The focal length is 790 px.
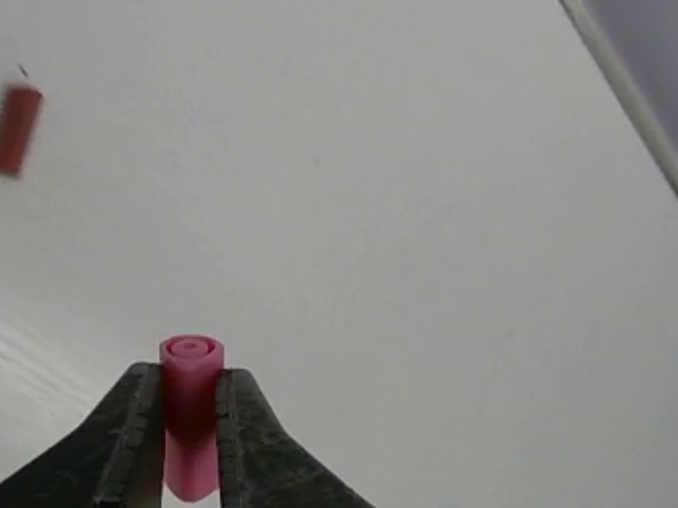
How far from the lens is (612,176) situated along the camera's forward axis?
1.863 feet

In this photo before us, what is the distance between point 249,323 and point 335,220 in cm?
7.0

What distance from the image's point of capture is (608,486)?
57.4 cm

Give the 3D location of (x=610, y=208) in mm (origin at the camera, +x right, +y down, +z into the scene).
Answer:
(181, -30, 567)

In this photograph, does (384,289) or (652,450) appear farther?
(652,450)

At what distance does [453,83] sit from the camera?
441mm

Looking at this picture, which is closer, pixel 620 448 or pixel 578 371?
pixel 578 371

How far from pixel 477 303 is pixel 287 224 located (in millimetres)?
149

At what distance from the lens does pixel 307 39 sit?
0.365 meters

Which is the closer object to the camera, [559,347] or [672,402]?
[559,347]

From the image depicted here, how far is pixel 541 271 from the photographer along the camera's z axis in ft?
1.665

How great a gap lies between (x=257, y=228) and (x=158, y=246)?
52mm

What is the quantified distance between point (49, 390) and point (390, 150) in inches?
8.28

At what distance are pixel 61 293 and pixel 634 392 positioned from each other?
0.454 m

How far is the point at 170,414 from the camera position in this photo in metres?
0.136

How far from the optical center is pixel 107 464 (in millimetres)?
91

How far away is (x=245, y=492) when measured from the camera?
84mm

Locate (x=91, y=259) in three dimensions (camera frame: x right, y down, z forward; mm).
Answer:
(-93, 2, 287)

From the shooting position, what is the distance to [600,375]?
1.849ft

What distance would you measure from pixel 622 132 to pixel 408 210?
23.0 centimetres

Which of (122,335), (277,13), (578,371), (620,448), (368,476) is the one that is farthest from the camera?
(620,448)

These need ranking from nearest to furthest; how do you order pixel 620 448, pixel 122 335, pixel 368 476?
pixel 122 335, pixel 368 476, pixel 620 448

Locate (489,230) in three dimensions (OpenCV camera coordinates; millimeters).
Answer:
(84, -13, 468)
